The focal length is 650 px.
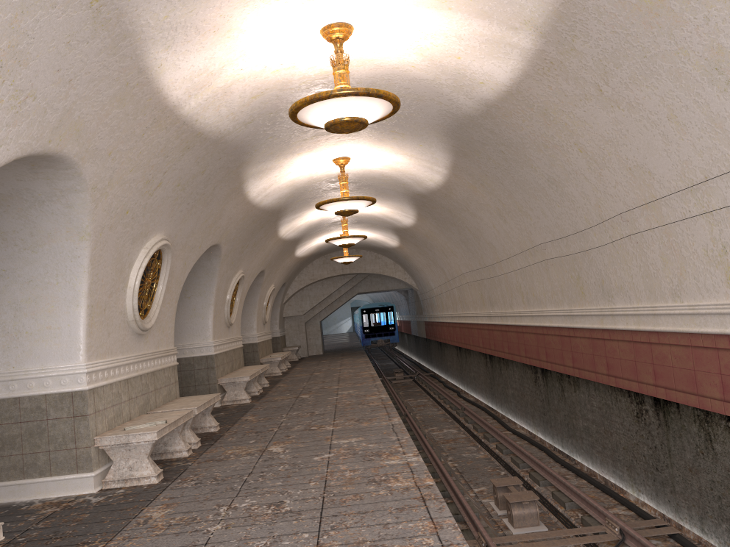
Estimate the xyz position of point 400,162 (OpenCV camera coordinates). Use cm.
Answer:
(59, -183, 1073)

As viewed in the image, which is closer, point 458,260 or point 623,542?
point 623,542

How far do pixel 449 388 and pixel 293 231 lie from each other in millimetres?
6944

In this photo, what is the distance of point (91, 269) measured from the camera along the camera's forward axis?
20.6 ft

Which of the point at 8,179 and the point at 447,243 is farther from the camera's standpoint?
the point at 447,243

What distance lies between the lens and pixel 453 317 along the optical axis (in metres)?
18.6

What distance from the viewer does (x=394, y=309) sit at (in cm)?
3778

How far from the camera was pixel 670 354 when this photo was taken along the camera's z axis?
6234mm

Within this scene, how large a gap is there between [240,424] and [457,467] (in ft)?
11.6

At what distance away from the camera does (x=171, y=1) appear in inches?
179

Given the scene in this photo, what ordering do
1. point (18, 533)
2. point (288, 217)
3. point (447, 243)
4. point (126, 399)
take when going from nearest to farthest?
1. point (18, 533)
2. point (126, 399)
3. point (288, 217)
4. point (447, 243)

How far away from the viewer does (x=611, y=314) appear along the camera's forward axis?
24.3 ft

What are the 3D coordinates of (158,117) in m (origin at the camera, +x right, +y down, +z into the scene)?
(-1.87, -1.42, 5.92)

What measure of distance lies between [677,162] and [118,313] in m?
5.74

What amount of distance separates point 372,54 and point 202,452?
489 centimetres

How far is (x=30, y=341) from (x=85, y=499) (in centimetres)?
159

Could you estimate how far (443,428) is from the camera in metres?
13.9

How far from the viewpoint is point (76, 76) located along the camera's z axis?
4.48m

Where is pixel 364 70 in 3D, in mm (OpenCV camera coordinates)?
(-4, -2158, 6942)

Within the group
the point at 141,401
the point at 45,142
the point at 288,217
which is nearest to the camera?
the point at 45,142

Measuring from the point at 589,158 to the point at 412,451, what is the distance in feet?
11.3

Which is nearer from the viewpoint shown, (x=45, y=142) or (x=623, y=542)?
(x=45, y=142)

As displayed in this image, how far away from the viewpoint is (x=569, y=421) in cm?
967
